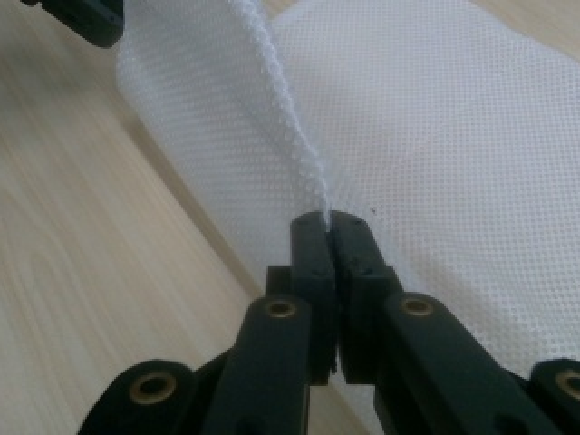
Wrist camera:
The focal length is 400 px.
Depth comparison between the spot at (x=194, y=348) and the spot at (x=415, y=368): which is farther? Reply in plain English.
The farther one is the spot at (x=194, y=348).
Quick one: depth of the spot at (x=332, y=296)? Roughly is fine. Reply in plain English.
Its depth is about 79 millimetres.
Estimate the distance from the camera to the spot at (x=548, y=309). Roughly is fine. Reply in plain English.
That's 197 millimetres.
